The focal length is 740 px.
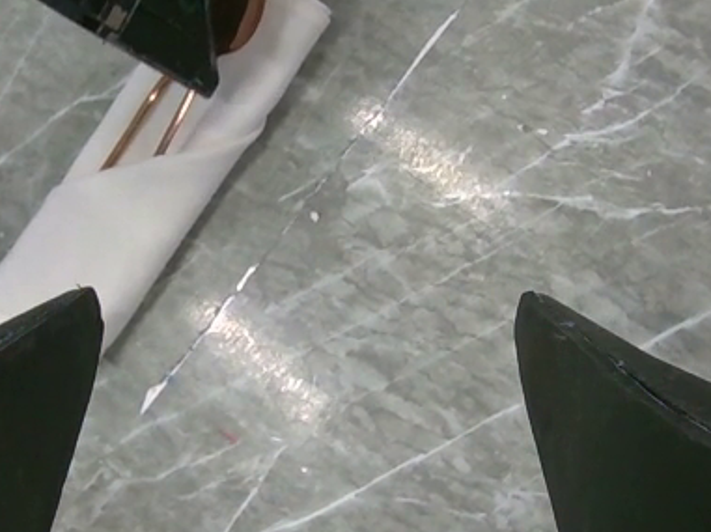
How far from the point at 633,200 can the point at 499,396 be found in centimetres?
11.9

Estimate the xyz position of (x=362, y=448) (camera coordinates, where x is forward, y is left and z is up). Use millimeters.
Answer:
(392, -4, -95)

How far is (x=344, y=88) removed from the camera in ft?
1.35

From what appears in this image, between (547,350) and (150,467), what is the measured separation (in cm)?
34.1

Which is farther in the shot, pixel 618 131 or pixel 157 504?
pixel 157 504

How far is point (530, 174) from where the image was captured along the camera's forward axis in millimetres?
383

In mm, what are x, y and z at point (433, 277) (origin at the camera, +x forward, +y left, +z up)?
(390, -41, -5)

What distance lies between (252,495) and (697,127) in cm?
29.9

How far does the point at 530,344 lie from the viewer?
0.14m

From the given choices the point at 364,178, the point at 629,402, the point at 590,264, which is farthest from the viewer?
the point at 364,178

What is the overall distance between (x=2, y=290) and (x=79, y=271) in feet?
0.15

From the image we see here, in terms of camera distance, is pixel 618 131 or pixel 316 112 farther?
pixel 316 112

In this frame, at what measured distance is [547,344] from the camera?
0.13 metres

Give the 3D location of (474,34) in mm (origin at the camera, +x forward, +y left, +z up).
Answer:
(396, -65, 126)

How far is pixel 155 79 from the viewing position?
0.42 metres

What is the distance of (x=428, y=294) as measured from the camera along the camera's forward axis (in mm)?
391

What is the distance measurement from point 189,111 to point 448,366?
19.9 cm

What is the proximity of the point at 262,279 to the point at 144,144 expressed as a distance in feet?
0.33

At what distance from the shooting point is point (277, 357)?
40.8 cm

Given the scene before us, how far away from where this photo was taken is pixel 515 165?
1.262ft

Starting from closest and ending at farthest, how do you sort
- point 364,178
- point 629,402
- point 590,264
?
point 629,402 < point 590,264 < point 364,178

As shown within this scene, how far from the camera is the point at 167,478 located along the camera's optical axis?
418mm
